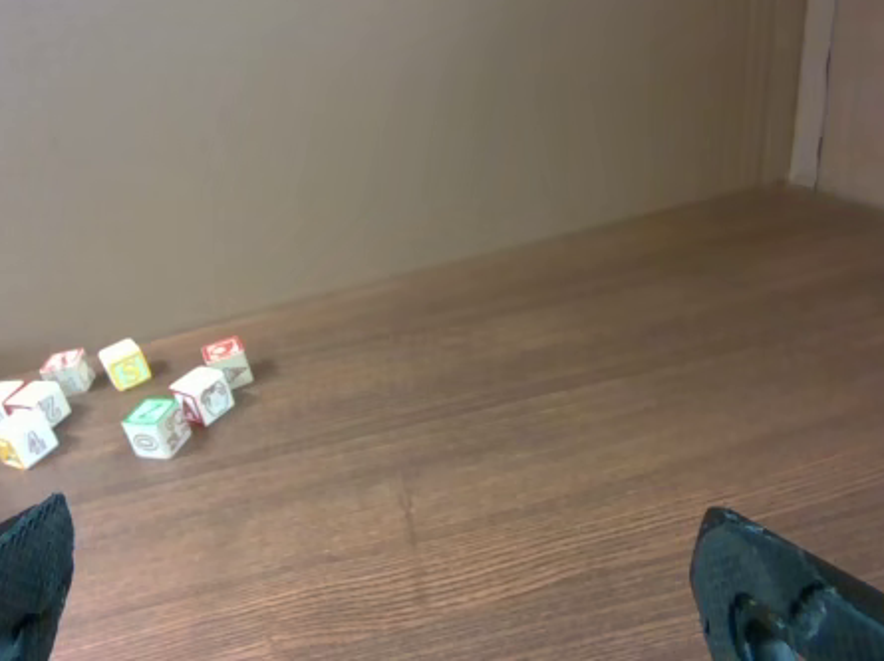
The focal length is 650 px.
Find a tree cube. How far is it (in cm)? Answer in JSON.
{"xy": [201, 390], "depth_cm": 45.8}
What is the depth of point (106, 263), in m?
0.59
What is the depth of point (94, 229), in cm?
57.3
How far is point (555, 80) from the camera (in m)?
0.58
